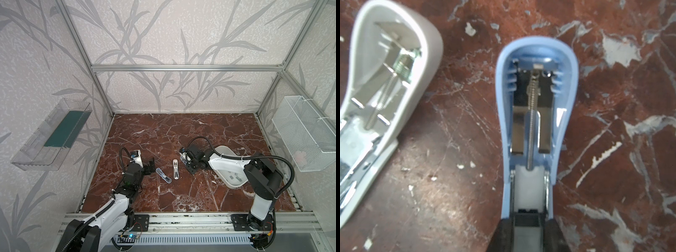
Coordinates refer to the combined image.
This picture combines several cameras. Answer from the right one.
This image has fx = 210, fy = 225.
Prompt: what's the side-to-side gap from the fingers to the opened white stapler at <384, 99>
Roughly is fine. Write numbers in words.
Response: left two inches

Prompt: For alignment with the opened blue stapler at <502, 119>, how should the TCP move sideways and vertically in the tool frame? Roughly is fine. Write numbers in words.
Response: left zero inches, then up two inches

